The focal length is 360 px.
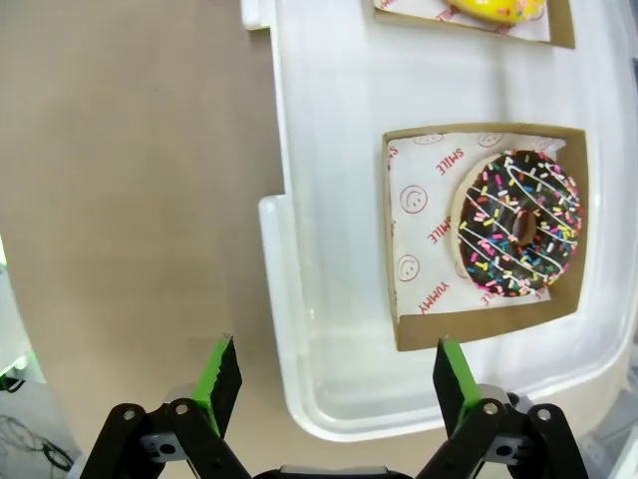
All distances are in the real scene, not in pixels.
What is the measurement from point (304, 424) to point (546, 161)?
238mm

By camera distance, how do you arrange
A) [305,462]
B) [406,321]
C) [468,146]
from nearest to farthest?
1. [468,146]
2. [406,321]
3. [305,462]

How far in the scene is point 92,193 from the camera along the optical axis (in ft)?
0.717

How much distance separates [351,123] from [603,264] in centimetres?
24.5

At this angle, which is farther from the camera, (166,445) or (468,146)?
(468,146)

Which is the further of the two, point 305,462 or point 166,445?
point 305,462

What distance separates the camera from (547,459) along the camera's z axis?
66mm

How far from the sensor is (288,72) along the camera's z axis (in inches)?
7.65

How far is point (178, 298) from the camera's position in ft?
0.789

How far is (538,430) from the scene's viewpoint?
75mm

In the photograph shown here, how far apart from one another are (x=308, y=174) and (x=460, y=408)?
0.509 feet

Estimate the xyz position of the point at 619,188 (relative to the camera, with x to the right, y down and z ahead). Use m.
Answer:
(0.252, -0.050, 0.226)

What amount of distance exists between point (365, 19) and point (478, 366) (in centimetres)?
26.2

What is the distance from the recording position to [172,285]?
23.8 centimetres

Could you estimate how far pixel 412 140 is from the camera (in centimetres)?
21.1

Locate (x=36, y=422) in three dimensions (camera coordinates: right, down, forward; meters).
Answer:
(-1.533, 0.945, 1.343)

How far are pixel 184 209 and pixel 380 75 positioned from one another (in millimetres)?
150

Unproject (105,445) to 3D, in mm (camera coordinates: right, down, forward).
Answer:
(-56, 52, 73)

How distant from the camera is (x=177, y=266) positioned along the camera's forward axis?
0.769 feet

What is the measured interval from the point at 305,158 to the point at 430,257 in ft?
0.337

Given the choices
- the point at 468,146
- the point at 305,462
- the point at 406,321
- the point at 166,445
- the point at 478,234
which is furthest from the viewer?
the point at 305,462

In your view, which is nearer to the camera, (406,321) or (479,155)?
(479,155)

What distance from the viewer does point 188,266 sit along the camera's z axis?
0.770 ft
